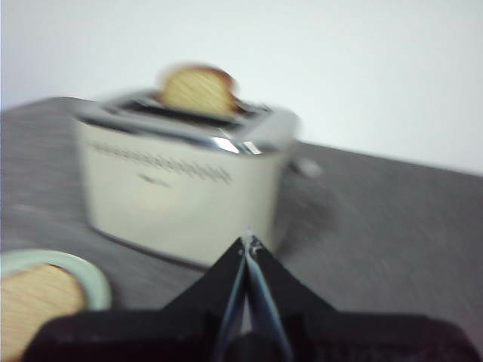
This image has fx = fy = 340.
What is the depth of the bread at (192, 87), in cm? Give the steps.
Real size ≈ 7.5 cm
Endpoints: (164, 83), (232, 93)
Apparent size = sqrt((232 - 164)^2 + (93 - 83)^2) = 69 px
Distance = focal length * real size / apparent size = 340 * 7.5 / 69 = 37.0 cm
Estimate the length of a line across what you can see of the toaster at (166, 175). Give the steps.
Real size ≈ 22.9 cm
Endpoints: (80, 165), (277, 190)
Apparent size = sqrt((277 - 80)^2 + (190 - 165)^2) = 199 px
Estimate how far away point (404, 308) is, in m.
0.383
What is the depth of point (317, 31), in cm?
65.6
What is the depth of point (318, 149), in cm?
77.3
